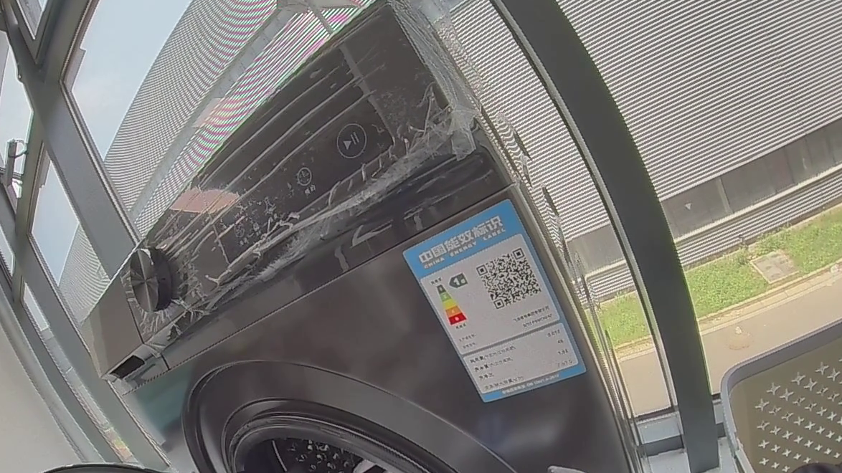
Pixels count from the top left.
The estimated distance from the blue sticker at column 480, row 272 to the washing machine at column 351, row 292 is 8.2 centimetres.
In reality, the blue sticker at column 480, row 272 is 6.6 centimetres wide.
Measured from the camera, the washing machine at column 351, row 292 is 23.6 centimetres away.
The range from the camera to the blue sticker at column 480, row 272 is 19.6 centimetres.
